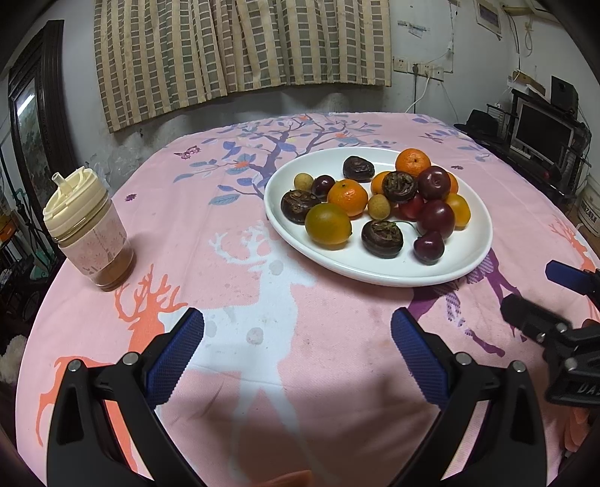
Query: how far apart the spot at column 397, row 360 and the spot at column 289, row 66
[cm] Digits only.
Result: 109.2
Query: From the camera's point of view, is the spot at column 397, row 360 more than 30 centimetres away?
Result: No
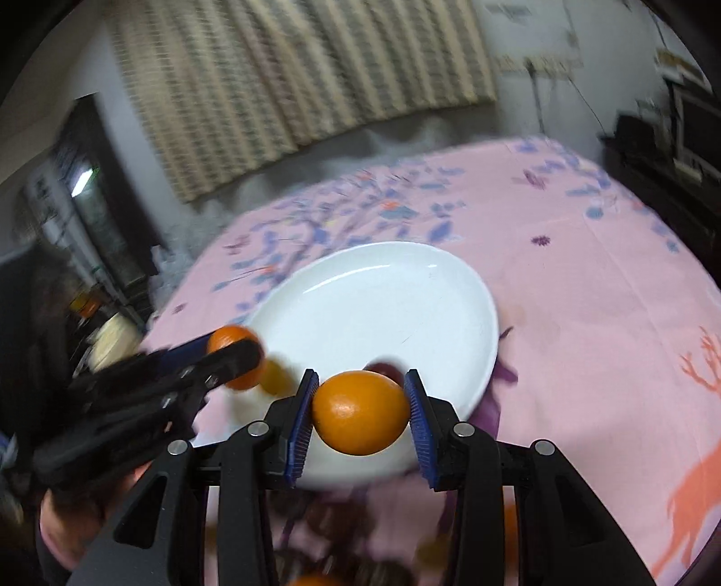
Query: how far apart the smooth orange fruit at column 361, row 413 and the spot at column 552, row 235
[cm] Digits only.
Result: 32.0
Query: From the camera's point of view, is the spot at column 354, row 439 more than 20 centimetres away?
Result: No
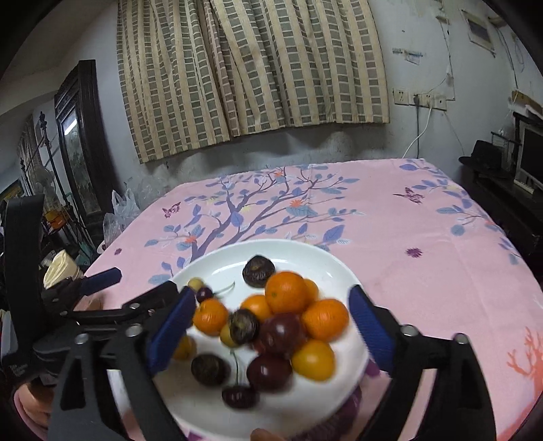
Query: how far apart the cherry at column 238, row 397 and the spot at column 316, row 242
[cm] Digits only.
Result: 25.3
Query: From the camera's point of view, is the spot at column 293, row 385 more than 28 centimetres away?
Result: No
